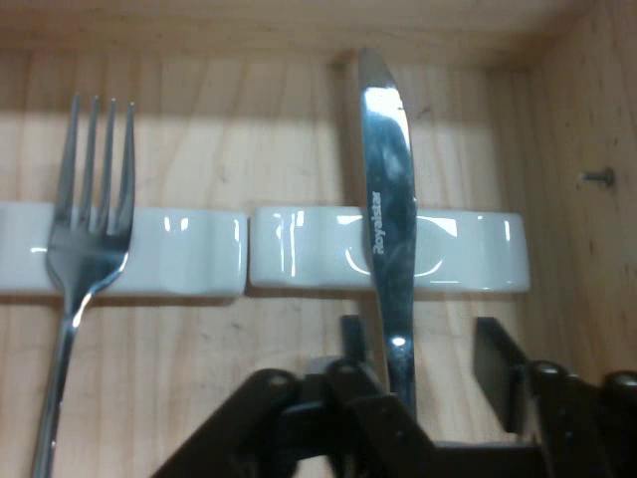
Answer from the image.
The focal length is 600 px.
- Say how far the knife located at <383, 179> is from the fork located at <89, 214>. [inches]
= 4.5
- Work out how far the surface at <620, 254> is from the camera's viewpoint. [inches]
= 8.8
- How far from the camera would you say the surface at <585, 132> is in inches?
= 9.6
- What is the distance between the surface at <442, 435> and the surface at <2, 23>, measured point to point in inches?
= 9.2
- How far from the surface at <193, 283> is the surface at <620, 254> in inches?
= 6.3
- Please tell me the depth of the knife located at <383, 179> as seen from the camera. [inches]
= 9.7
